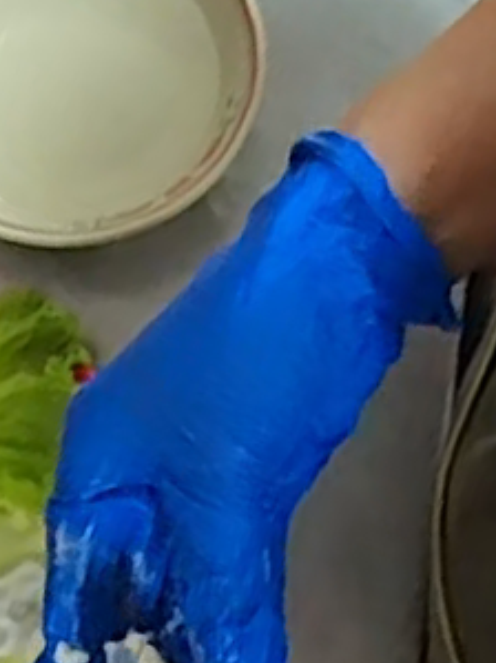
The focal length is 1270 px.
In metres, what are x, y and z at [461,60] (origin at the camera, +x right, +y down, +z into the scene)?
(0.055, -0.070, 0.327)

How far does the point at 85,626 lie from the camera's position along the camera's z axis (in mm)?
344

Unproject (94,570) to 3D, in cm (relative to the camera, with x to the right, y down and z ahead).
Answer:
(-4.1, 6.3, 34.3)

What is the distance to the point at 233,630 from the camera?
0.318 m

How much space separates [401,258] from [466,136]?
0.117 ft

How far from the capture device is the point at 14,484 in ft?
1.521

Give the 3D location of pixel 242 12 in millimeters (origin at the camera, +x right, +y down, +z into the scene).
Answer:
(-2, -124, 489)

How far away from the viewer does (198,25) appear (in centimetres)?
50.3

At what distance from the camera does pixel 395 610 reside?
489 mm

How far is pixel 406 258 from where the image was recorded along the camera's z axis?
0.324 metres

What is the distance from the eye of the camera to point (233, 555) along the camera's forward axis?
31.6cm

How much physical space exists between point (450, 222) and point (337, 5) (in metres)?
0.244

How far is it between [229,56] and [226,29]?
0.011 metres

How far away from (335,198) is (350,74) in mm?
237

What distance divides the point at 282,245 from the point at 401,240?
30mm

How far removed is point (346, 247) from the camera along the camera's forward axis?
0.316 m

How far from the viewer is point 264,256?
1.046 ft
